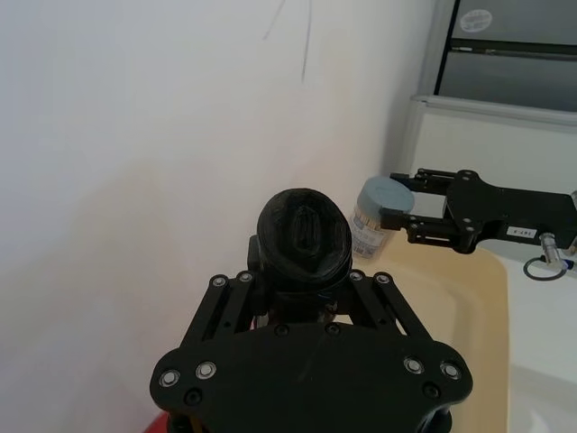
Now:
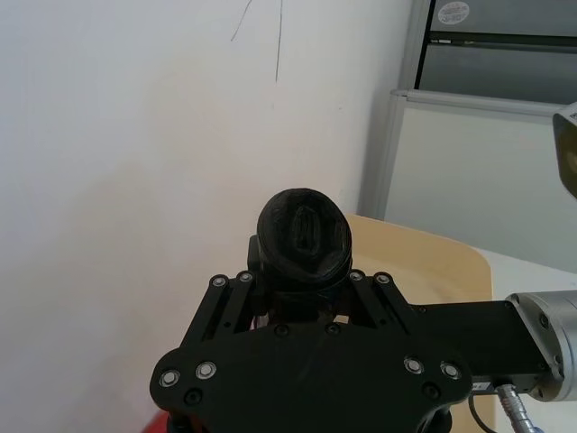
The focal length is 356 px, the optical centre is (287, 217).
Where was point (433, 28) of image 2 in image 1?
[454, 35]
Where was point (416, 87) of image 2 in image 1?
[435, 93]
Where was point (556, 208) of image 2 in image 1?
hidden
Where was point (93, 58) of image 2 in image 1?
[141, 51]
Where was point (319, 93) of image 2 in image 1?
[341, 95]
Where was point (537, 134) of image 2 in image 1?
[558, 142]
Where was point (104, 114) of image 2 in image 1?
[147, 103]
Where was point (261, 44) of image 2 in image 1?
[290, 45]
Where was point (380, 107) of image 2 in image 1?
[399, 112]
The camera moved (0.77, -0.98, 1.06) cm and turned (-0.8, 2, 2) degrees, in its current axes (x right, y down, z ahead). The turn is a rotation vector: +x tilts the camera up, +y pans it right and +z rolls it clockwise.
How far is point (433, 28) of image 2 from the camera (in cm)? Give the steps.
Match in image 1: (454, 35)
Lens distortion: small
With the camera's turn undone = (454, 35) rotated by (0.8, -2, -2) degrees = (434, 26)
Parallax in y = 26 - 28 = -2 px, too small to triangulate
Depth: about 88.5 cm
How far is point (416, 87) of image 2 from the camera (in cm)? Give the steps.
Match in image 1: (435, 93)
Lens distortion: small
With the camera's turn undone = (435, 93) rotated by (0.8, -2, -2) degrees = (417, 84)
Parallax in y = 84 - 87 = -3 px, too small to triangulate
Depth: about 91.7 cm
